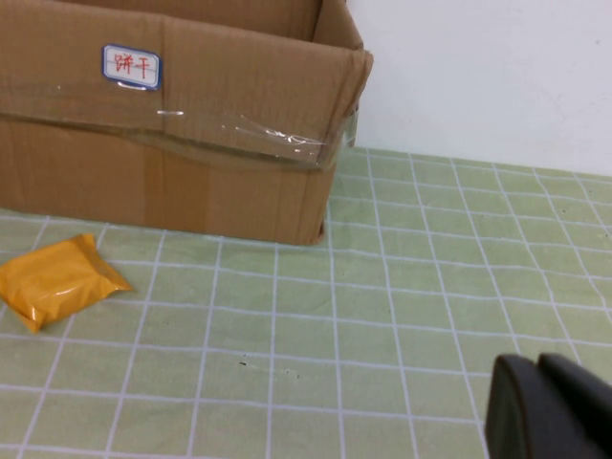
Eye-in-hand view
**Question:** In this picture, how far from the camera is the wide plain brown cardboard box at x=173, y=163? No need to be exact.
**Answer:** About 46 cm

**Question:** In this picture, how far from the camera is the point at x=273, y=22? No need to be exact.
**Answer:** About 57 cm

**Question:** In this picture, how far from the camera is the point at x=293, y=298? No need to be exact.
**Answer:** About 48 cm

